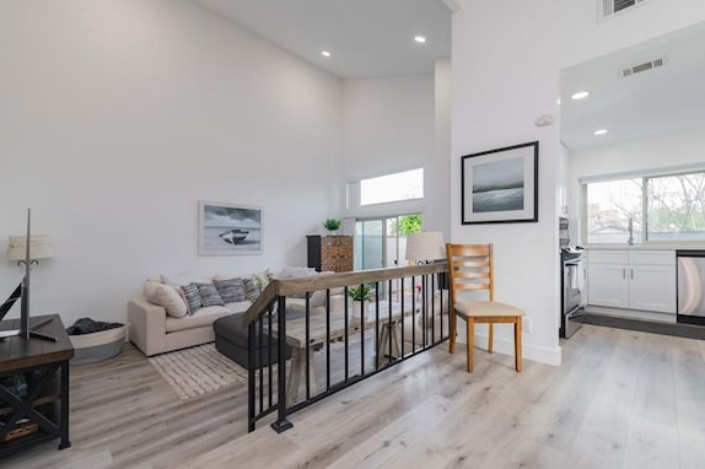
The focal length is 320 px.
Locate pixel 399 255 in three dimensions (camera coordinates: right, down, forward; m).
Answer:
(0.99, 0.46, 6.63)

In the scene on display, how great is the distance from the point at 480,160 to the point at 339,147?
478 cm

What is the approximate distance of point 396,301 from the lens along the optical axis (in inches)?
148

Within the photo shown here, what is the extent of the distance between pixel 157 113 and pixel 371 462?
17.5ft

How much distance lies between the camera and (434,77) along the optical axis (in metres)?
6.12

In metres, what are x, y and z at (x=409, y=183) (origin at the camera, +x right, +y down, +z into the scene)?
(1.15, -1.02, 6.43)

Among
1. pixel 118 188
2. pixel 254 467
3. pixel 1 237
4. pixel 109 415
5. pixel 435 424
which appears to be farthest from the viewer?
pixel 118 188

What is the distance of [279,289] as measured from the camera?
166 centimetres

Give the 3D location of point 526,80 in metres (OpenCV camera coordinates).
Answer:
(1.57, -1.39, 2.90)

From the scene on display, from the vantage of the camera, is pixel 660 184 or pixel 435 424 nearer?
pixel 435 424

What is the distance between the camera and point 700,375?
252cm

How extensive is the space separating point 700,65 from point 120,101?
6.51m

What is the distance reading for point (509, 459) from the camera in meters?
1.48

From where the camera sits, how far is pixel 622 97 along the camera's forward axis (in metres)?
3.46

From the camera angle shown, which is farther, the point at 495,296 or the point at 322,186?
the point at 322,186

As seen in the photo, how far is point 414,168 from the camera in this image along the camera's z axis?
631 centimetres

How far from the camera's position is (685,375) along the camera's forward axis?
2.52m

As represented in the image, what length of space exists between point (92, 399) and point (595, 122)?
6.16 m

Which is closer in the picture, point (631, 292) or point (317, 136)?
point (631, 292)

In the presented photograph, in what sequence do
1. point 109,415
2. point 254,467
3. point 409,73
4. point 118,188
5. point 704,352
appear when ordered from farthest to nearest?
point 409,73
point 118,188
point 704,352
point 109,415
point 254,467

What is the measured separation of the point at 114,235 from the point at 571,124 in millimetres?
6354

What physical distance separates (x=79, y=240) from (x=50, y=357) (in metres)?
2.98

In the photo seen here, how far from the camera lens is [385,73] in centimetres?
663
